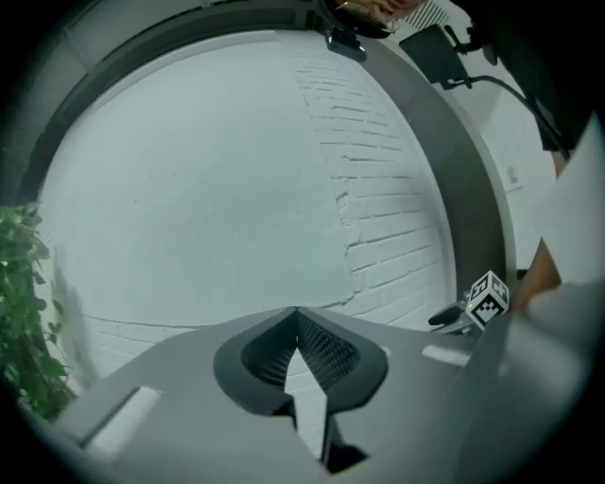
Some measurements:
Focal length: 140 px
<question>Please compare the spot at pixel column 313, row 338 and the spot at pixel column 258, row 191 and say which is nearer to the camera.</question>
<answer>the spot at pixel column 313, row 338</answer>
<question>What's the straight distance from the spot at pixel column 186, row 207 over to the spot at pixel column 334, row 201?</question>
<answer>about 35 centimetres</answer>
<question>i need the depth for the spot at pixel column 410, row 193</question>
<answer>about 39 centimetres</answer>
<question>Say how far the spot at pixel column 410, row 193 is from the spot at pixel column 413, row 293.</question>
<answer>about 32 centimetres</answer>
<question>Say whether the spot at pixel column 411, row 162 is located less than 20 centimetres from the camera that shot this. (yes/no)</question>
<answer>no</answer>
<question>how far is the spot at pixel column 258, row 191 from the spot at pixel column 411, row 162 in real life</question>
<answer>about 56 centimetres</answer>
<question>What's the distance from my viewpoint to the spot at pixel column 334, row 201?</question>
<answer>about 33 centimetres</answer>
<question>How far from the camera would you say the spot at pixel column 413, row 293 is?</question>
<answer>about 35 centimetres</answer>
